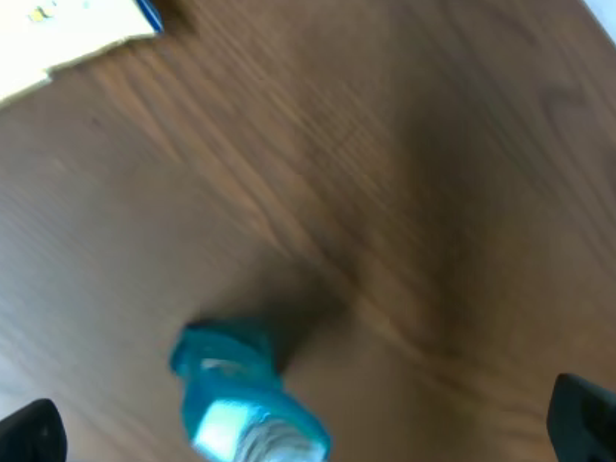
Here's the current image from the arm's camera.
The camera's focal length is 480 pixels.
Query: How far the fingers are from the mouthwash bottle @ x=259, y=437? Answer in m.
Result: 0.11
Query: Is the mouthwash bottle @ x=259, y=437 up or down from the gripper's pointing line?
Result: down
